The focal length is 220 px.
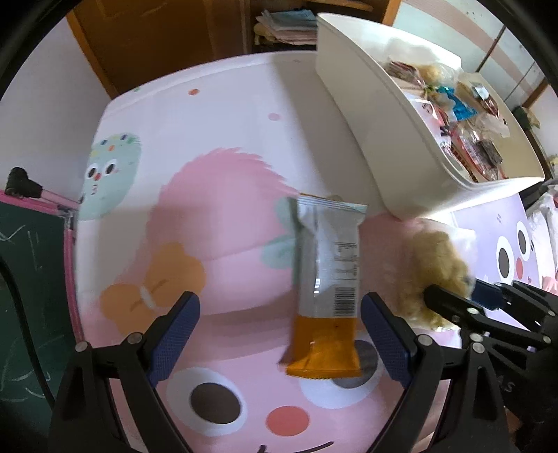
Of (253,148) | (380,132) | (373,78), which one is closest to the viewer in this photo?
(373,78)

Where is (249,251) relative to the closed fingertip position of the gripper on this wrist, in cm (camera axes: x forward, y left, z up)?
(2.7, 2.0, 2.3)

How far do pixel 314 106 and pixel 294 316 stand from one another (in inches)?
8.10

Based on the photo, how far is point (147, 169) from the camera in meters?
0.175

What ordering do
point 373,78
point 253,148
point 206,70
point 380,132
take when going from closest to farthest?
1. point 373,78
2. point 380,132
3. point 253,148
4. point 206,70

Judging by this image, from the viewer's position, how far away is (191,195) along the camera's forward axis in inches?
6.63

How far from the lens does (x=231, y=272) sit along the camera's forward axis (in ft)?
0.502

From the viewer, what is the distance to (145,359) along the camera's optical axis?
0.060 m

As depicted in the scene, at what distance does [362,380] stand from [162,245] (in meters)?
0.194

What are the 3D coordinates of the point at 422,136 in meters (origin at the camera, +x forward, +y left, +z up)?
(0.092, -0.083, 0.057)

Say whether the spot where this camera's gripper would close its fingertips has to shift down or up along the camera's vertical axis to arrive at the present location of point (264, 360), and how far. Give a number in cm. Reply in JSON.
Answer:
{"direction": "down", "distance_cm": 5.5}

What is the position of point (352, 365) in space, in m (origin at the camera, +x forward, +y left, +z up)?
(0.122, -0.052, -0.090)

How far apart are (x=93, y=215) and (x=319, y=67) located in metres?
0.309

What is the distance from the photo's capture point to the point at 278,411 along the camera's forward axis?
0.125m

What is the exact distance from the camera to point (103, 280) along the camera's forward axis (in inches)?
5.76

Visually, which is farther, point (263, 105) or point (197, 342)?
point (263, 105)

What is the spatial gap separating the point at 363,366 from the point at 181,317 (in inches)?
5.39

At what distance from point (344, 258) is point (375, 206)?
6.5 centimetres

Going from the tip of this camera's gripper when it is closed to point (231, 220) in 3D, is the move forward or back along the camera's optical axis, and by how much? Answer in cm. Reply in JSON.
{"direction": "forward", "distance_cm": 3.3}

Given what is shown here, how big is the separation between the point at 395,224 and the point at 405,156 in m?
0.066

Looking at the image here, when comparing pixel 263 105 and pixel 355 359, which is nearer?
pixel 355 359

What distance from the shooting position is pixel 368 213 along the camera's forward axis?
0.549ft

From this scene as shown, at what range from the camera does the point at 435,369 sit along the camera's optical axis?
4.7 centimetres

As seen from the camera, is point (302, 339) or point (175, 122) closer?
point (302, 339)

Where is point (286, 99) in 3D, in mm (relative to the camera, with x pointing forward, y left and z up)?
(201, -10, 150)

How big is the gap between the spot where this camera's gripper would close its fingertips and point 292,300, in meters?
0.024

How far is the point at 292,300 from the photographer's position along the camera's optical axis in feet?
0.489
